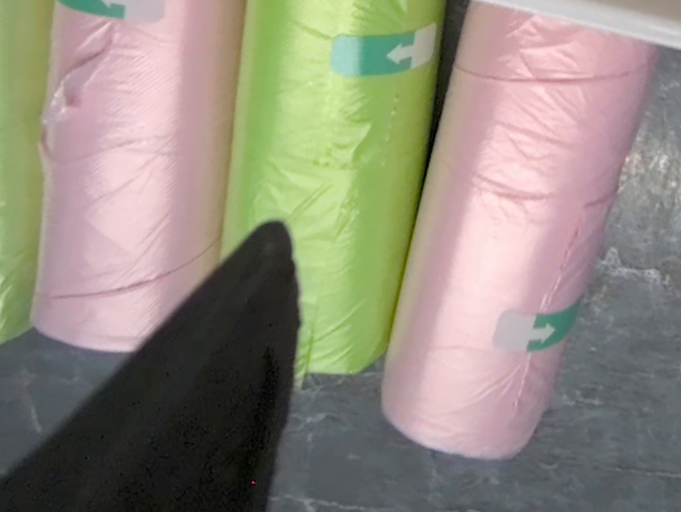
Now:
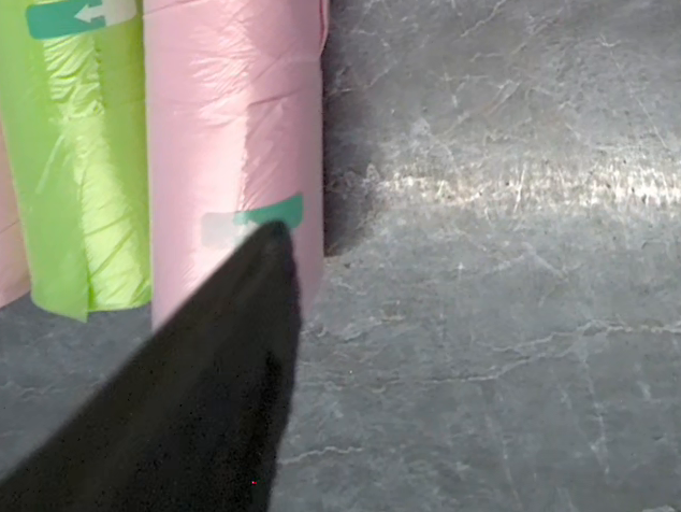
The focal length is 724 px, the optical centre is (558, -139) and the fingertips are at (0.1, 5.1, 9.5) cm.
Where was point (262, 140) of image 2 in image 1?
[566, 243]
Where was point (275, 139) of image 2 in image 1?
[579, 244]
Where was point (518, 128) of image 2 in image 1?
out of view
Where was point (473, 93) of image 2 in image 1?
out of view
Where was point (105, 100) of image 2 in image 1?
[385, 151]
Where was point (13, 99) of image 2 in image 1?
[268, 129]
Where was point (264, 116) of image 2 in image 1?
[587, 218]
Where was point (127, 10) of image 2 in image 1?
[429, 52]
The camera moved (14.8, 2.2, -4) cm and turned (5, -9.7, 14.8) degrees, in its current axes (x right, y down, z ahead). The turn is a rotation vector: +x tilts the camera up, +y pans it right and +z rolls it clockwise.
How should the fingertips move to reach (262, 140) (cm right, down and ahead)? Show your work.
Same point in image 1: (566, 243)
Lens distortion: small
Without the rotation = (566, 243) rotated by (-5, 9.7, -14.8) degrees = (807, 307)
Disparity in x = 807 - 262 = 545 px
Pixels from centre = 807 - 558 = 249 px
Depth = (focal length * move right - pixels from centre * move ahead) / disparity = (724 * 14.8 - 249 * (-4)) / 545 = (10715.2 - (-996)) / 545 = 11711.2 / 545 = 21.5 cm
Right of the camera ~ -8.8 cm
Down from the camera ~ 7.7 cm
Offset = (right, down, depth) - fingertips = (-8.8, 7.7, 21.5) - (0.1, 5.1, 9.5) = (-8.9, 2.6, 12.0) cm
If I closed now, would that point be between the fingertips? no
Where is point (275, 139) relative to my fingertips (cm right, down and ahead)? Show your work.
Same point in image 1: (579, 244)
Lens distortion: small
Without the rotation = (579, 244) rotated by (-5, 9.7, -14.8) degrees = (822, 306)
Disparity in x = 822 - 275 = 547 px
Pixels from centre = 822 - 558 = 264 px
Depth = (focal length * move right - pixels from centre * move ahead) / disparity = (724 * 14.8 - 264 * (-4)) / 547 = (10715.2 - (-1056)) / 547 = 11771.2 / 547 = 21.5 cm
Right of the camera ~ -8.5 cm
Down from the camera ~ 7.7 cm
Offset = (right, down, depth) - fingertips = (-8.5, 7.7, 21.5) - (0.1, 5.1, 9.5) = (-8.6, 2.6, 12.0) cm
If I closed now, would that point be between the fingertips? no
